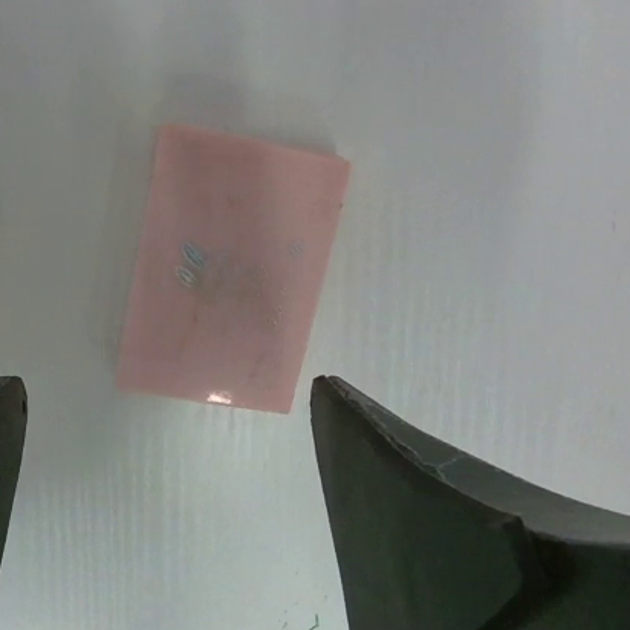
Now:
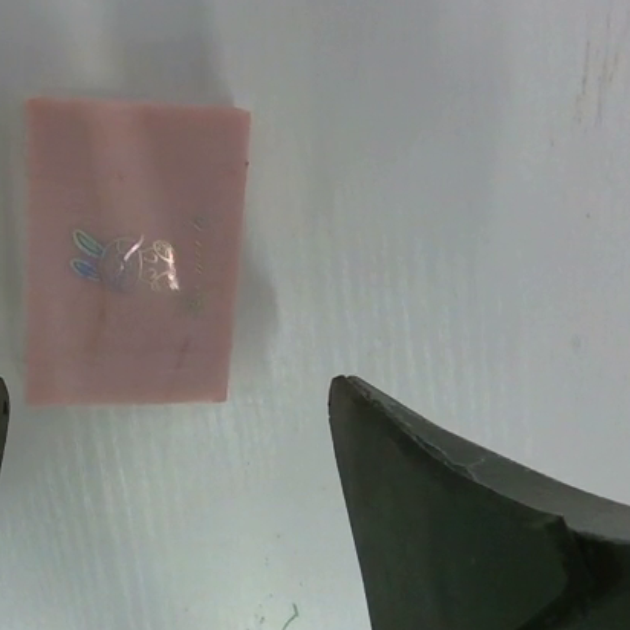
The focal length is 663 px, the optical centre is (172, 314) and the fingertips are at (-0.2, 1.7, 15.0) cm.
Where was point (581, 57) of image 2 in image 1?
out of view
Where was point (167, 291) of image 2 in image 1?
[254, 307]
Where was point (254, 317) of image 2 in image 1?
[325, 342]
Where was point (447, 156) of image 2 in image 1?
[515, 225]
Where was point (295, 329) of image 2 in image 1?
[358, 359]
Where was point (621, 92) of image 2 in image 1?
out of view
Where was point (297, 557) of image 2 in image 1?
[326, 570]
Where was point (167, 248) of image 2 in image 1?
[260, 269]
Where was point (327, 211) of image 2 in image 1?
[403, 258]
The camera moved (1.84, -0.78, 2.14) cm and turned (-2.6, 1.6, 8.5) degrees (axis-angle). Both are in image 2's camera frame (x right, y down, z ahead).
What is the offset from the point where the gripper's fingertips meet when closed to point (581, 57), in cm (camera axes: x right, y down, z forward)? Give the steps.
Match in image 1: out of view, so can't triangulate
Depth by eye ≈ 17.6 cm
Right of the camera ≈ 11.0 cm
Down from the camera ≈ -6.9 cm
Offset = (right, down, depth) - fingertips = (11.0, -6.9, 17.6) - (-0.2, 1.7, 15.0) = (11.2, -8.6, 2.6) cm
Would the fingertips close on that exact spot? no
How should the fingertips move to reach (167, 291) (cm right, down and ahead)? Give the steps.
Match in image 1: (254, 307)
Lens distortion: small
Corrected for the turn = (254, 307) rotated by (2.6, -1.6, -8.5) degrees = (231, 266)
Parallax in x = 231 - 167 = 64 px
Pixels from centre = 231 - 172 = 59 px
Depth = (focal length * move right - pixels from centre * move ahead) / parallax = (663 * 1.84 - 59 * 2.14) / 64 = (1219.92 - 126.26) / 64 = 1093.66 / 64 = 17.1 cm
Right of the camera = (x - centre x) * depth / focal length = (167 - 172) * 17.1 / 663 = -0.1 cm
Down from the camera = (y - centre y) * depth / focal length = (291 - 314) * 17.1 / 663 = -0.6 cm
Offset = (right, down, depth) - fingertips = (-0.1, -0.6, 17.1) - (-0.2, 1.7, 15.0) = (0.1, -2.3, 2.1) cm
Would the fingertips close on that exact spot? no
